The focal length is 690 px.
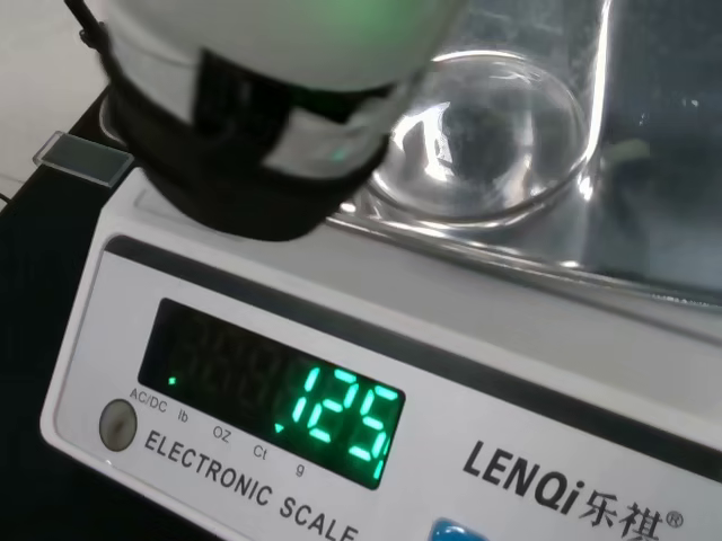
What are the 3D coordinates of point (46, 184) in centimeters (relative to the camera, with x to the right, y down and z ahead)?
(-12.9, -3.6, 28.2)

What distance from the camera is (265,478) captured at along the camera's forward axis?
6.59 inches

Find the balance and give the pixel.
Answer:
(339, 337)

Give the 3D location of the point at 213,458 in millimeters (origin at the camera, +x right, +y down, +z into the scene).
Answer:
(-38, 47, 173)

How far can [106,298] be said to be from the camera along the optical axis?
7.40 inches

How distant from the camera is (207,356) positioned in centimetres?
17.6

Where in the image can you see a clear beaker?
[486,142]

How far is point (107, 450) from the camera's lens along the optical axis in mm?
186

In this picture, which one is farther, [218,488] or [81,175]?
[81,175]

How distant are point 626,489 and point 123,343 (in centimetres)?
12.8

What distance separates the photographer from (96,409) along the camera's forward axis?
18.9cm

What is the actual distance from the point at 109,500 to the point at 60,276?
0.091 metres

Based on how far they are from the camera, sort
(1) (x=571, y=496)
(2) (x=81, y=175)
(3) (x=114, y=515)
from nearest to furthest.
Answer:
1. (1) (x=571, y=496)
2. (3) (x=114, y=515)
3. (2) (x=81, y=175)

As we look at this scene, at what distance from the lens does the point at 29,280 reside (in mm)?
257

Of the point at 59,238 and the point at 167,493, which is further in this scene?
the point at 59,238

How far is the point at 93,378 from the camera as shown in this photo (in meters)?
0.189

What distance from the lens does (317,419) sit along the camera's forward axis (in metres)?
0.164

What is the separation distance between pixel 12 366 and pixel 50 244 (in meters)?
0.051

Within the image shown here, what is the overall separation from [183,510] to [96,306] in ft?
0.195
